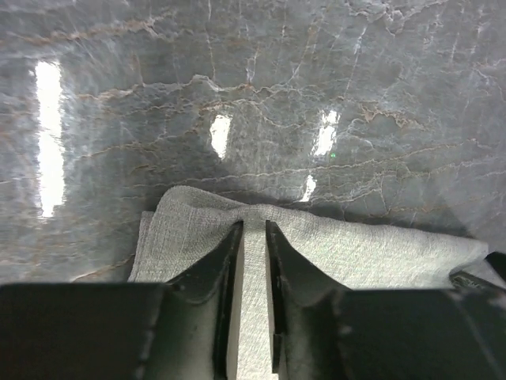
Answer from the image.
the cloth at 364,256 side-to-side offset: 7cm to the right.
